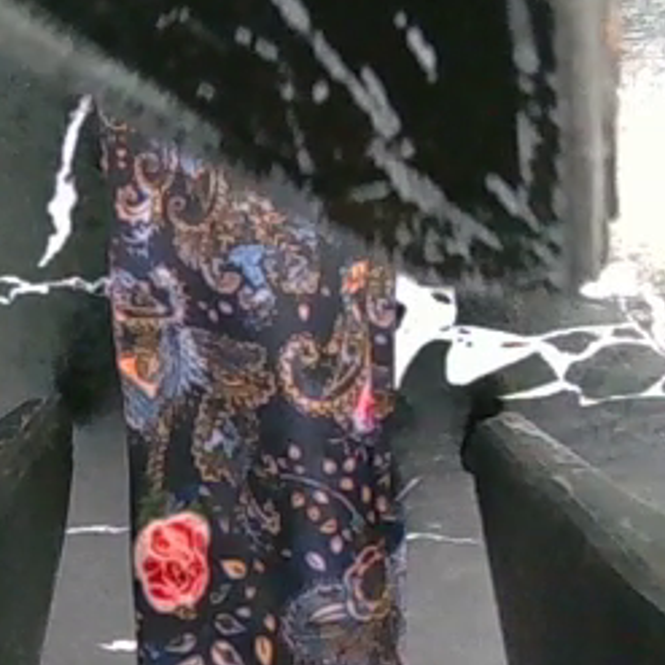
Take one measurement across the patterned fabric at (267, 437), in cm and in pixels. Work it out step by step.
Actual span: about 3.2 cm
Opposite edges: (130, 448), (382, 429)
Apparent span = sqrt((382 - 130)^2 + (448 - 429)^2) = 253 px
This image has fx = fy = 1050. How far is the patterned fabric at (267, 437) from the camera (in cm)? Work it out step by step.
Depth = focal length * actual span / apparent span = 1050 * 3.2 / 253 = 13.3 cm
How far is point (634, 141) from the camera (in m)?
0.134
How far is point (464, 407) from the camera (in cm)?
15.1
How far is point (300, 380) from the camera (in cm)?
12.9
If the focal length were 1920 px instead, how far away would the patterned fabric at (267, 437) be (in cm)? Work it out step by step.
Depth = focal length * actual span / apparent span = 1920 * 3.2 / 253 = 24.3 cm
